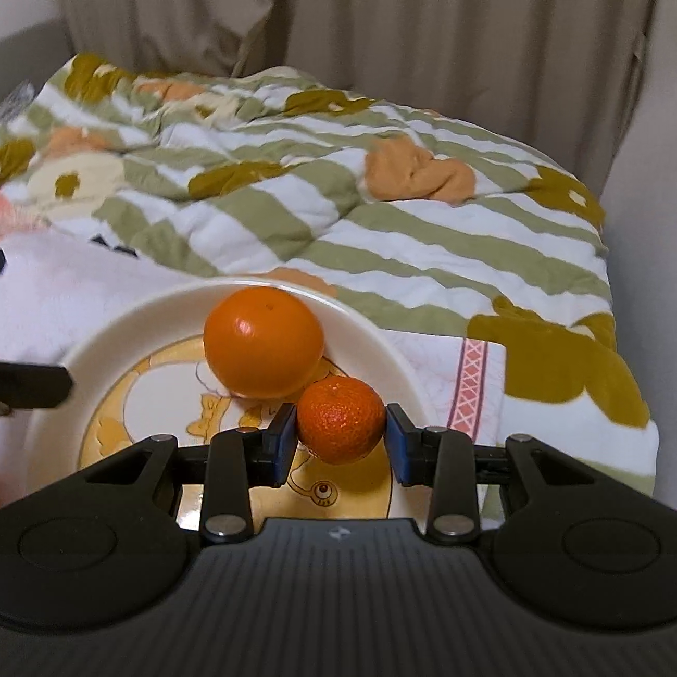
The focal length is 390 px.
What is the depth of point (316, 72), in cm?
111.4
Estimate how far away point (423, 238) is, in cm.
61.1
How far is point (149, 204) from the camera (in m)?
0.620
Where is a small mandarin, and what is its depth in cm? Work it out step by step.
Location: (341, 419)
Edges: (341, 375), (341, 464)
Apparent size = 464 - 375 = 89 px
Actual size: about 3.2 cm
Depth = focal length * actual size / apparent size = 390 * 3.2 / 89 = 14.0 cm
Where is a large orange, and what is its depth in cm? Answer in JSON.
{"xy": [263, 341], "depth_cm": 17.4}
